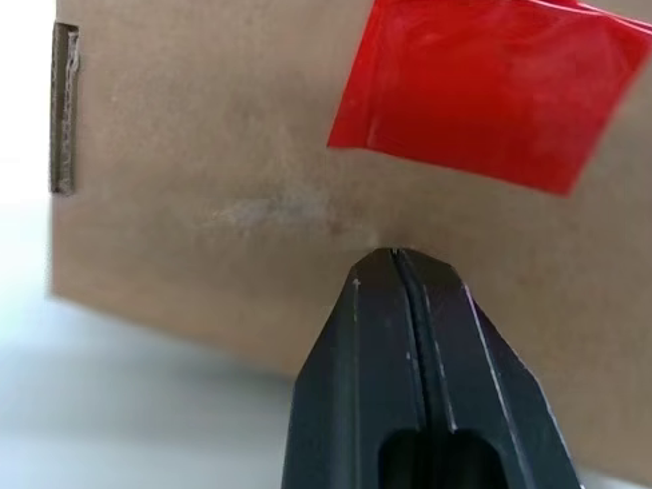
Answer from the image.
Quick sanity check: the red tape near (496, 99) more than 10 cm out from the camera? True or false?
False
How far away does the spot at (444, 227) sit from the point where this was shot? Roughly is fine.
Approx. 9 cm
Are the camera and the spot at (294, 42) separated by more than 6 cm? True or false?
True
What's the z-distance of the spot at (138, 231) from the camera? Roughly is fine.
Approx. 10 cm
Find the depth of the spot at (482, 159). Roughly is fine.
Approx. 8 cm
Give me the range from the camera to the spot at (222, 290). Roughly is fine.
Approx. 10 cm
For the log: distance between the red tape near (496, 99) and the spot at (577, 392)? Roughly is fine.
Approx. 6 cm
